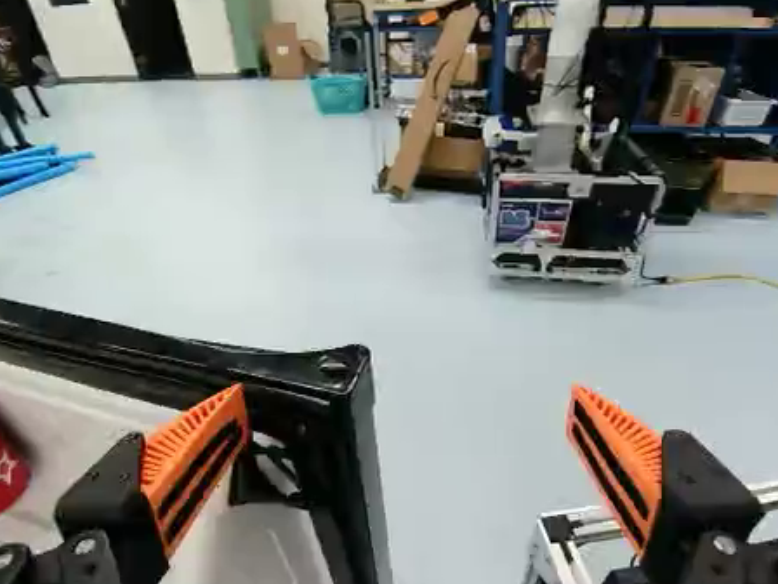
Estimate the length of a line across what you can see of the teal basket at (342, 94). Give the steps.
Actual span ≈ 49.4 cm
Edge pixels: (313, 94), (365, 94)
Span in the image = 365 − 313 = 52 px
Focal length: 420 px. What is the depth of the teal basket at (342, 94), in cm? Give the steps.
Depth = focal length × actual span / span in the image = 420 × 49.4 / 52 = 399.0 cm
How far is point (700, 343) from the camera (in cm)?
136.5
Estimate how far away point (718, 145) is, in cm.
211.1
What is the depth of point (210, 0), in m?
5.503
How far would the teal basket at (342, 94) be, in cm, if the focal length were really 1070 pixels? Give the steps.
Depth = focal length × actual span / span in the image = 1070 × 49.4 / 52 = 1016.5 cm
